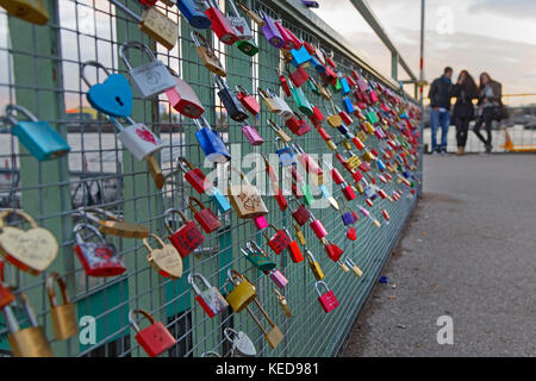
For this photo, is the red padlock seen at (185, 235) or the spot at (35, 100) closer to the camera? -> spot at (35, 100)
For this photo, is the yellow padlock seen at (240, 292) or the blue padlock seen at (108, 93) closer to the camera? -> blue padlock
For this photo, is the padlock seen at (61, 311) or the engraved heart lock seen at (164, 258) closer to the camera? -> padlock
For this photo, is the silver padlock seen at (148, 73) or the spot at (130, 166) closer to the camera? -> silver padlock seen at (148, 73)
